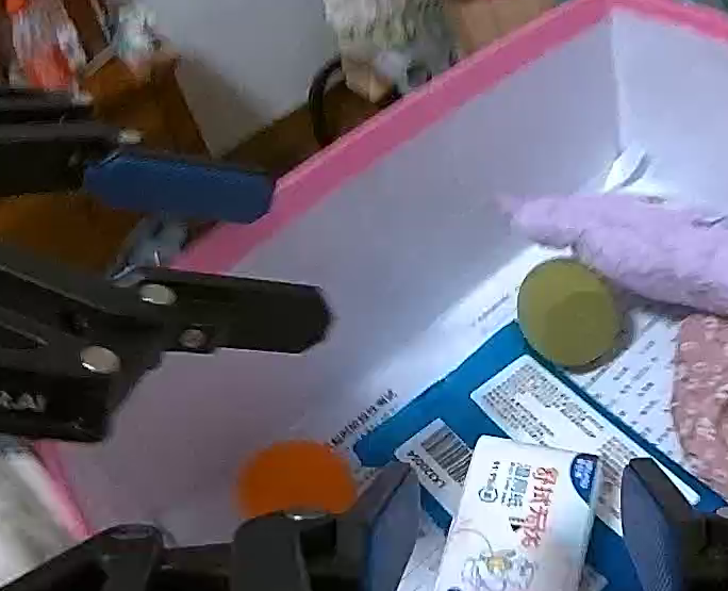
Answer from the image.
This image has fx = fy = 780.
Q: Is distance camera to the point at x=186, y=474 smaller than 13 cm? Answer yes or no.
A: no
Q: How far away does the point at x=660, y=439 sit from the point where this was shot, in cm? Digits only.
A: 28.2
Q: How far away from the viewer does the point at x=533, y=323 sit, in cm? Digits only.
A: 30.7
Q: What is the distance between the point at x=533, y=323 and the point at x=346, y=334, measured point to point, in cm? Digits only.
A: 7.5
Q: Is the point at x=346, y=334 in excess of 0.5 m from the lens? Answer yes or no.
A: no
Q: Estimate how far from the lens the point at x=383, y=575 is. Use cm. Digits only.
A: 10.8
